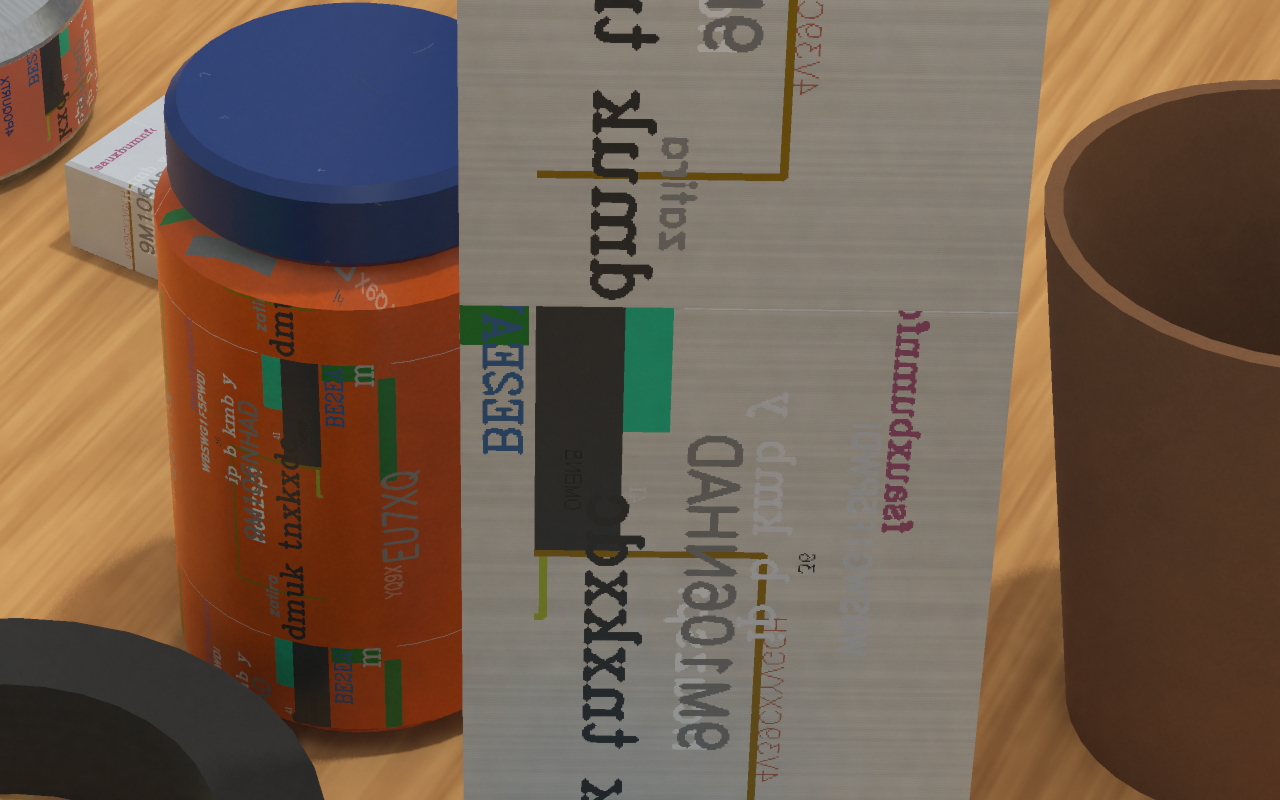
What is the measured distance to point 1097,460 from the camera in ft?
1.925

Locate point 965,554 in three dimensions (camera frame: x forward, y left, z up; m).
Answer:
(0.487, -0.043, -0.020)

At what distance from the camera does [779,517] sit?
1.585ft

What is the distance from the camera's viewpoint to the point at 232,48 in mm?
597

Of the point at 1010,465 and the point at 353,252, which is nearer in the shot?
the point at 353,252

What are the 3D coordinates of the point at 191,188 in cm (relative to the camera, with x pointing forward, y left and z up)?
(57.8, 7.0, 3.3)

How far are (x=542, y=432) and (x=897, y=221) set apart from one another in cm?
5.5

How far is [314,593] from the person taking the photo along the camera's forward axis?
1.992ft

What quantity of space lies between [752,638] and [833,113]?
0.083 metres

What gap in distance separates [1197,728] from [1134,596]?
2.7cm

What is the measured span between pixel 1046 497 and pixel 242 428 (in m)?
0.170

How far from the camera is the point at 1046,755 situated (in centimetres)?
63.1

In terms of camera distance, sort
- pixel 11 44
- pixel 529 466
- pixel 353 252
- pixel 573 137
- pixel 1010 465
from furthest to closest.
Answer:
pixel 11 44
pixel 1010 465
pixel 353 252
pixel 529 466
pixel 573 137

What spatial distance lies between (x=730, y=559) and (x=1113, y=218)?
0.151 metres

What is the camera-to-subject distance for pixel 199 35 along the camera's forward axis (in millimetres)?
818

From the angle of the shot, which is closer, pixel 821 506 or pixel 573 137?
pixel 573 137

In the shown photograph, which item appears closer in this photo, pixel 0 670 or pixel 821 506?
pixel 821 506

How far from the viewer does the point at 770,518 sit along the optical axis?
1.586ft

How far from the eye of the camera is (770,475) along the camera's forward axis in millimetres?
479

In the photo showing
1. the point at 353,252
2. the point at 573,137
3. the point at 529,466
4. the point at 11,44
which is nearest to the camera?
the point at 573,137

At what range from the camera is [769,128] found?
1.470 ft

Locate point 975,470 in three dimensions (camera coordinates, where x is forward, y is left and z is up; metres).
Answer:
(0.479, -0.043, -0.009)

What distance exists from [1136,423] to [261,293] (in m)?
0.137
